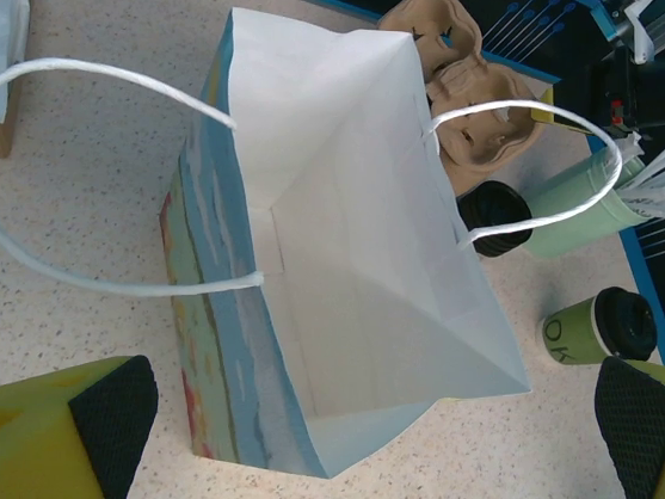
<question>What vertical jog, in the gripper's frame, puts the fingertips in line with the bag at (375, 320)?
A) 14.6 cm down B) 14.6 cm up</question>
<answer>A) 14.6 cm down</answer>
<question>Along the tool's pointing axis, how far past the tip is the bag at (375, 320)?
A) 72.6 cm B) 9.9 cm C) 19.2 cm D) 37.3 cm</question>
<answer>C) 19.2 cm</answer>
